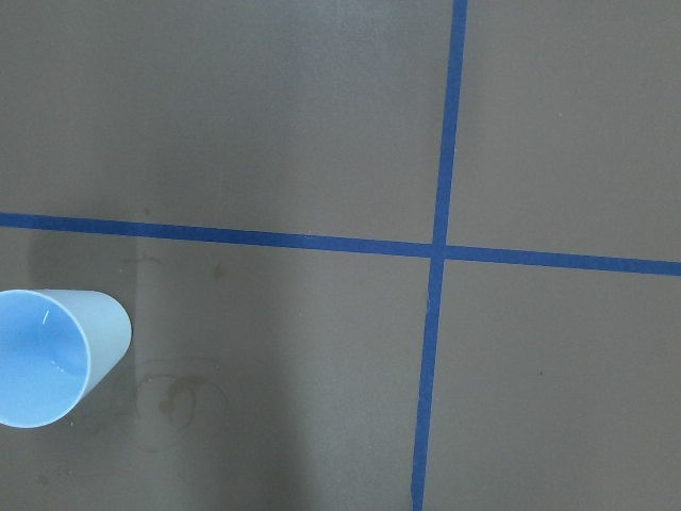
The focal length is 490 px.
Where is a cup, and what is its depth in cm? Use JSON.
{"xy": [65, 338], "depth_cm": 34.5}
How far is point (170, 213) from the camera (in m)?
0.345
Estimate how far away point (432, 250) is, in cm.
35.0
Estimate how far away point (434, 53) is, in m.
0.340
